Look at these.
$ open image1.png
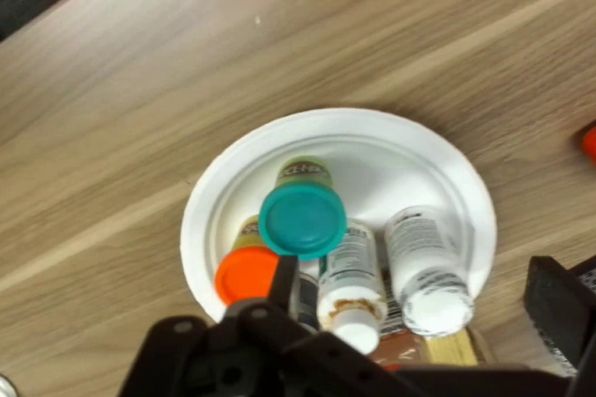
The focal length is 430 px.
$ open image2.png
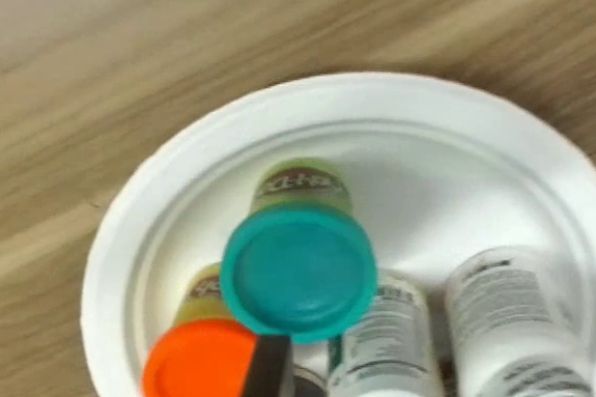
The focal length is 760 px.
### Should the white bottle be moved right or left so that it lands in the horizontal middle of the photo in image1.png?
Left

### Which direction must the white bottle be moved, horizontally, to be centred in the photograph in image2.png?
Left

